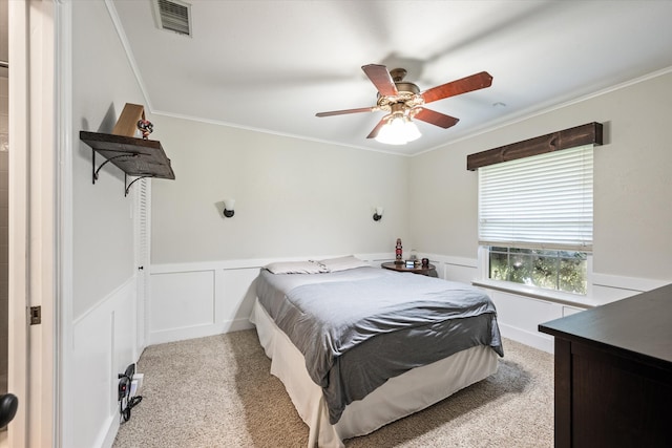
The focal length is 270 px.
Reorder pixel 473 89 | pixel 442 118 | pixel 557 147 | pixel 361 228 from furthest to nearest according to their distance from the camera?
pixel 361 228, pixel 557 147, pixel 442 118, pixel 473 89

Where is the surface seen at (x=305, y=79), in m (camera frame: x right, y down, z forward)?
(-0.27, -1.26, 2.35)

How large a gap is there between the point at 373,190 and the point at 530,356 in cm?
286

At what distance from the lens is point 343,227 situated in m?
4.14

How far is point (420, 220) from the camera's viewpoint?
4.49 meters

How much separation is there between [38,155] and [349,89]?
2.17m

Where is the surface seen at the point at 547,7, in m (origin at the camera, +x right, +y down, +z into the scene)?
(1.23, -1.26, 1.58)

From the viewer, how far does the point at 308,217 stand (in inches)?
152

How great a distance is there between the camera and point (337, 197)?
4.10 m

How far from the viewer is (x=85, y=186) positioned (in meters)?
1.28

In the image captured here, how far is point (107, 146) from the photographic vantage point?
1333 millimetres

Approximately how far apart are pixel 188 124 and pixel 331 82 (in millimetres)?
1844

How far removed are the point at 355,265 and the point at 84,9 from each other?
321 cm

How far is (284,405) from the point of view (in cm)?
196

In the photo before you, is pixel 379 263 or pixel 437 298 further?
pixel 379 263

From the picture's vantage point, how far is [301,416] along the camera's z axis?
1760mm

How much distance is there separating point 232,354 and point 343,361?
1.71m

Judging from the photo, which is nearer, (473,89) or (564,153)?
(473,89)

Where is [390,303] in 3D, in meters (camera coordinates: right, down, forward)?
(0.39, 0.57, 1.93)

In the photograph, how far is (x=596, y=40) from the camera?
1.84 metres

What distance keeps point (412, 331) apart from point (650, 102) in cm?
274

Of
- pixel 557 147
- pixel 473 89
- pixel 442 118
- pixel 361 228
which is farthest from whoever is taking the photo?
pixel 361 228
